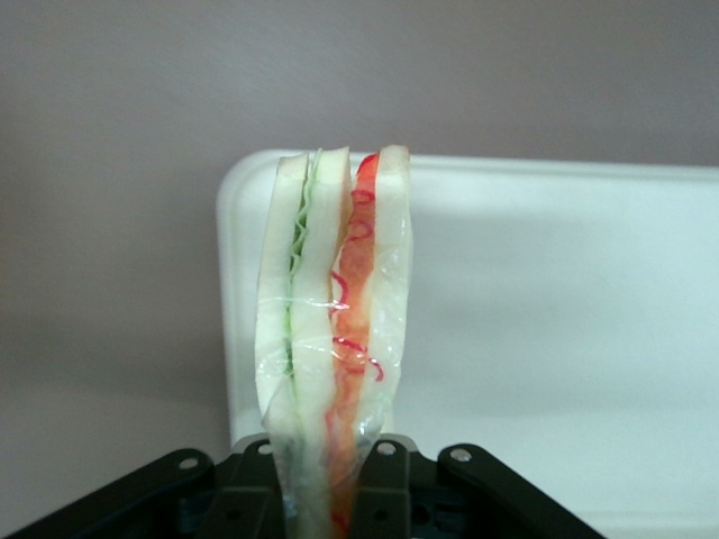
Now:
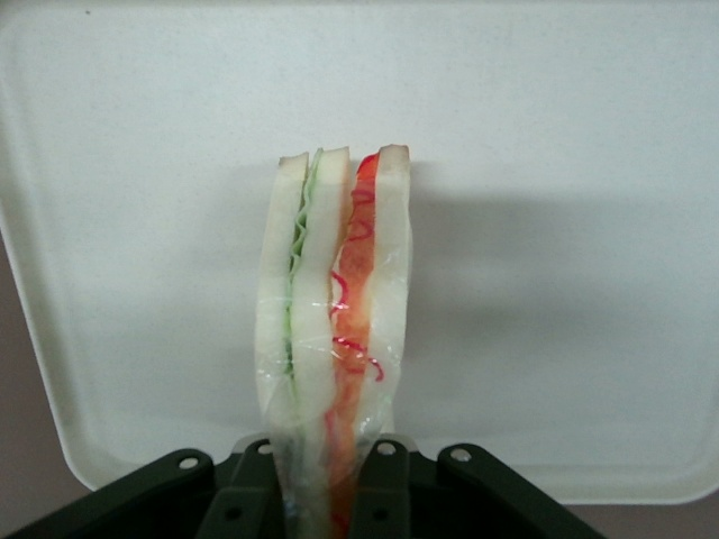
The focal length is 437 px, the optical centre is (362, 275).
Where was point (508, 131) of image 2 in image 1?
[619, 269]
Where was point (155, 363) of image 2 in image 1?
hidden
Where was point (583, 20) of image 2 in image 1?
[679, 198]
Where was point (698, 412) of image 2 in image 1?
out of view
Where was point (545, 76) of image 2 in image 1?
[649, 233]
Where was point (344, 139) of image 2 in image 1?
[501, 270]
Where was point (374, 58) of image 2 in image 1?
[531, 216]
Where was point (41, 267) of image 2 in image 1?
[248, 355]
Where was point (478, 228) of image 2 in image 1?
[589, 334]
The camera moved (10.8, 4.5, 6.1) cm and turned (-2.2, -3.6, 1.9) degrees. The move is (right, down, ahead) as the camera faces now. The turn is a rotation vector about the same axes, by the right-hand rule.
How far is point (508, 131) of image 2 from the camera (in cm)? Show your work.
In image 1: (619, 269)
Lens distortion: small
Corrected for the turn = (619, 269) rotated by (2.2, 3.6, -1.9) degrees = (657, 242)
Shift in x = 657 − 508 = 149 px
Pixels from centre = 657 − 362 = 295 px
Depth = (focal length × move right − pixels from centre × move ahead) / shift = (437 × 10.8 − 295 × 6.1) / 149 = (4719.6 − 1799.5) / 149 = 2920.1 / 149 = 19.6 cm
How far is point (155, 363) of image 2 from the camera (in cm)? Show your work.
In image 1: hidden, so can't triangulate
Depth by eye ≈ 23.4 cm
